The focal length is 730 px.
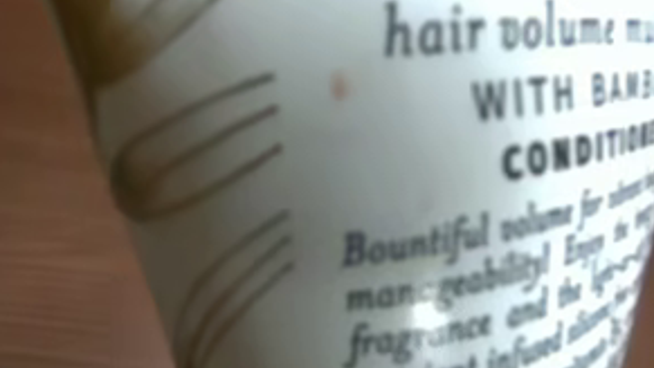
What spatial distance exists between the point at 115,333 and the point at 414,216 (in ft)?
1.703

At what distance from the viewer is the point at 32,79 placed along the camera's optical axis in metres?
0.606

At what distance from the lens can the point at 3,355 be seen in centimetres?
51.8

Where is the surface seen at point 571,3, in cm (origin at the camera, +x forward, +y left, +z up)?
(5.6, -2.0, 1.4)

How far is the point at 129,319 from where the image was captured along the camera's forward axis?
545 mm

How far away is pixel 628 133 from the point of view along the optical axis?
6.1 centimetres

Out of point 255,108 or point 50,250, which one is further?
point 50,250

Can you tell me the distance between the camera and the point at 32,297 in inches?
21.20

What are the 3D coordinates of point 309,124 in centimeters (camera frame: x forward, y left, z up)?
(5.5, 0.1, 0.4)

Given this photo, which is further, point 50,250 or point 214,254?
point 50,250

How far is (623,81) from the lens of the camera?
0.060 meters

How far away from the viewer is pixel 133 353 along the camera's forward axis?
1.761 feet

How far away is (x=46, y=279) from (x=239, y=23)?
534mm

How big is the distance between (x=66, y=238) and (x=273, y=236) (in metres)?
0.537

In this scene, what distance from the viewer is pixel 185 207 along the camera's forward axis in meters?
0.060

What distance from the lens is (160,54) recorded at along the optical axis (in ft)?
0.183

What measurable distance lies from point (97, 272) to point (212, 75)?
529mm

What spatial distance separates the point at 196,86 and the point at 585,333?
39 mm

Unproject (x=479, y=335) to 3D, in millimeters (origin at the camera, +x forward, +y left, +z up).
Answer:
(58, -13, -12)

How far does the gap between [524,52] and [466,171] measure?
0.010 meters

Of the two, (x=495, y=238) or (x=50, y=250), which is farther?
(x=50, y=250)
